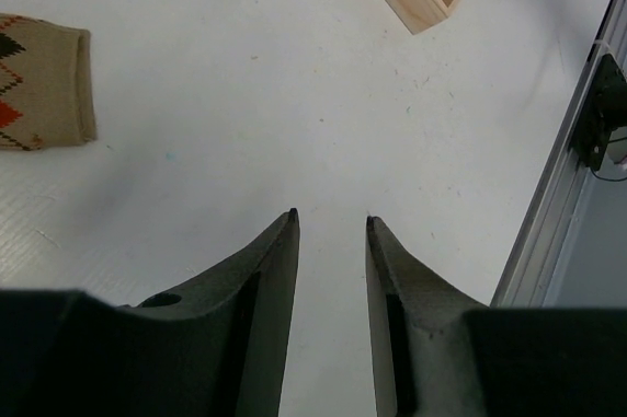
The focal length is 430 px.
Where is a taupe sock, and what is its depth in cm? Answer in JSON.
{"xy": [45, 56], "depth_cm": 25.1}
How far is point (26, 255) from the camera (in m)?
0.245
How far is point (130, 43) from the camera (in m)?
0.287
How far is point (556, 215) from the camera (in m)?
0.559
